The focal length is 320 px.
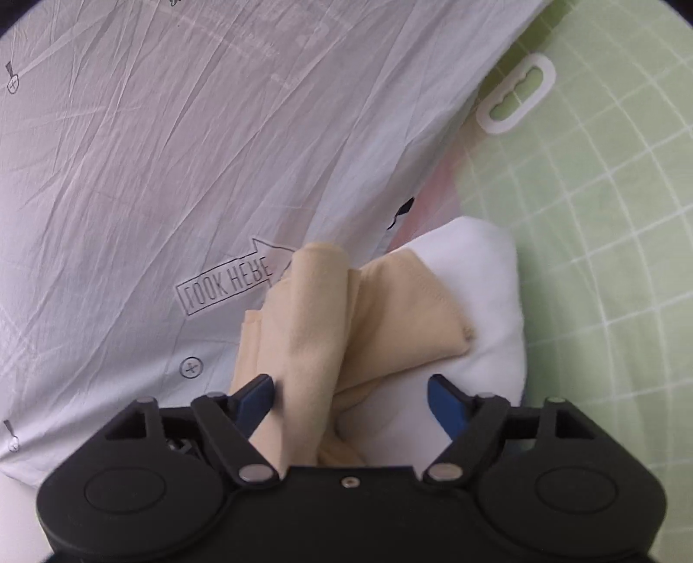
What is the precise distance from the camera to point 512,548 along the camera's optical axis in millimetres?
34

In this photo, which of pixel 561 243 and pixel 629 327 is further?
pixel 561 243

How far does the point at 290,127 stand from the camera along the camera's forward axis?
250 millimetres

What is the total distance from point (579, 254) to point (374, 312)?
16.8 cm

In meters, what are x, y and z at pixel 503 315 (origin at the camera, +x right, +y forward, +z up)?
(0.074, 0.148, -0.008)

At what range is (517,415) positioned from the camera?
8.0 centimetres

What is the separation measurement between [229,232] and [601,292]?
1.070ft

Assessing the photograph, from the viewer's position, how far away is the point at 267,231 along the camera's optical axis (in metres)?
0.30

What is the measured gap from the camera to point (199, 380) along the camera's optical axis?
342mm

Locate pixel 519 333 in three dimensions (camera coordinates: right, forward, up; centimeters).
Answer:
(8.1, 14.4, -1.6)

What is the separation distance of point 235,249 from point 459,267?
0.755 feet

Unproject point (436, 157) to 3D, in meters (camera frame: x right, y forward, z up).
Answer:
(0.072, 0.260, 0.126)

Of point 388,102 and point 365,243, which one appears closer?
point 388,102

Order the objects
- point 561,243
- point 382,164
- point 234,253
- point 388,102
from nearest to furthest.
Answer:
point 561,243 → point 388,102 → point 382,164 → point 234,253

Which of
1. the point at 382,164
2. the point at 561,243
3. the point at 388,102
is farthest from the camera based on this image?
the point at 382,164

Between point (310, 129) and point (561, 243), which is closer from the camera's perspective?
point (561, 243)

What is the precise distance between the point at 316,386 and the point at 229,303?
24.6 cm

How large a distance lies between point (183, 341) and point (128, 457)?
31.7 cm

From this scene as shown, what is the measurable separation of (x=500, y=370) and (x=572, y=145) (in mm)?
201

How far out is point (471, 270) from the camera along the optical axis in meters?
0.16

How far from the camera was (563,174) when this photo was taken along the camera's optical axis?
0.671ft

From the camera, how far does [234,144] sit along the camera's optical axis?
252 millimetres

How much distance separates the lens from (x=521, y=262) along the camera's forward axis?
23.9 centimetres
